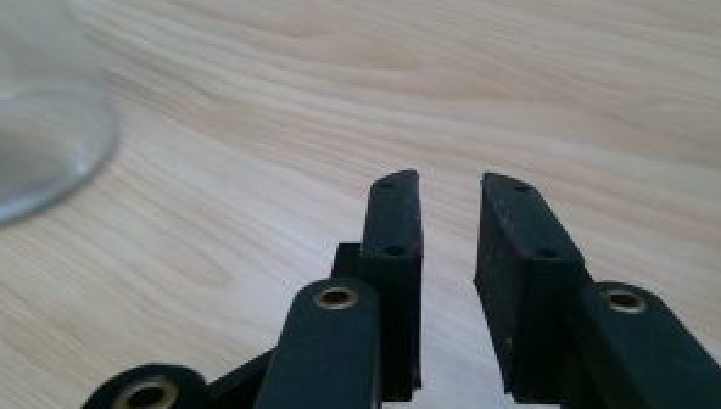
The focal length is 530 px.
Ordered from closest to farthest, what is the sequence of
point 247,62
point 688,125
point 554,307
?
point 554,307 → point 688,125 → point 247,62

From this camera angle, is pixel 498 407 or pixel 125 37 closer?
pixel 498 407

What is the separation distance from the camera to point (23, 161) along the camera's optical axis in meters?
0.194

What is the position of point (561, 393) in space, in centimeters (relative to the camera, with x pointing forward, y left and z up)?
(7.6, -3.0, -2.8)

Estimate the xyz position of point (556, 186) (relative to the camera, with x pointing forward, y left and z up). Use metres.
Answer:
(0.180, -0.069, 0.006)

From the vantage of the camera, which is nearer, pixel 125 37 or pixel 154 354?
pixel 154 354

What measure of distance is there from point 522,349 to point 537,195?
1.16 inches

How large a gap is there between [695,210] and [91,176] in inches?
8.14

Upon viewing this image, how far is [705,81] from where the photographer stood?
0.715ft

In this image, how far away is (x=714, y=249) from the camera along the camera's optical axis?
0.160 m

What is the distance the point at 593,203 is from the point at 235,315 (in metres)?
0.120

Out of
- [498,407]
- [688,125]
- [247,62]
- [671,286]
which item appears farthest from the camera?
[247,62]

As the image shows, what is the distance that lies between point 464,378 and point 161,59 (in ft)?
0.604

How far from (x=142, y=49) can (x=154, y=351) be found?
5.89 inches

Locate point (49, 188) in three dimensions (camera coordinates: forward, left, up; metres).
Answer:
(0.185, 0.103, 0.005)

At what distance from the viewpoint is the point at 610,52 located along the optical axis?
234mm

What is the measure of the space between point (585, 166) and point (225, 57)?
0.515 ft

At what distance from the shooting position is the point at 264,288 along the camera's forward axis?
0.514 feet

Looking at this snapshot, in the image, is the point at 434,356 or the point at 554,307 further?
the point at 434,356

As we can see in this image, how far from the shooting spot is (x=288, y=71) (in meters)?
0.227

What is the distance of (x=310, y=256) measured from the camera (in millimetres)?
163

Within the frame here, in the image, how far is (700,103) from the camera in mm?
208

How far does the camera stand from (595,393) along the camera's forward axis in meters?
0.065
